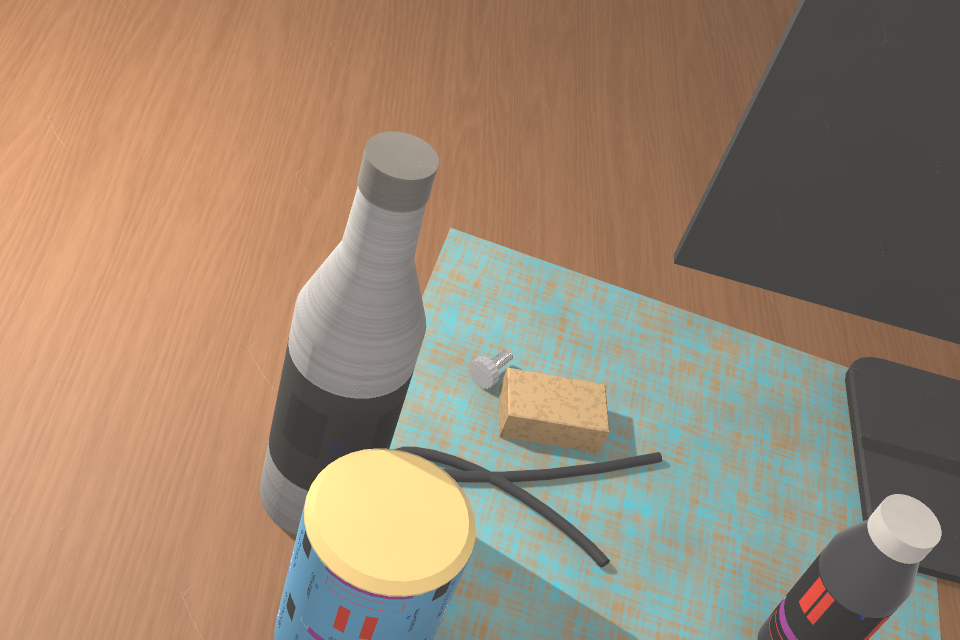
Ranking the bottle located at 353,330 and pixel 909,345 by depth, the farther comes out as pixel 909,345.
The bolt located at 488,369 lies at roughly 27.4 inches from the camera.
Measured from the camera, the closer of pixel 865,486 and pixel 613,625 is pixel 613,625.
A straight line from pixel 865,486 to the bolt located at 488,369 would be 9.6 inches long.
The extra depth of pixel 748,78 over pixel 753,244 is 15.8 inches.
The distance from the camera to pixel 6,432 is 23.9 inches.
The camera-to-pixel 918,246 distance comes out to 24.8 inches.
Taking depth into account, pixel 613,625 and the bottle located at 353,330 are 9.0 inches apart.
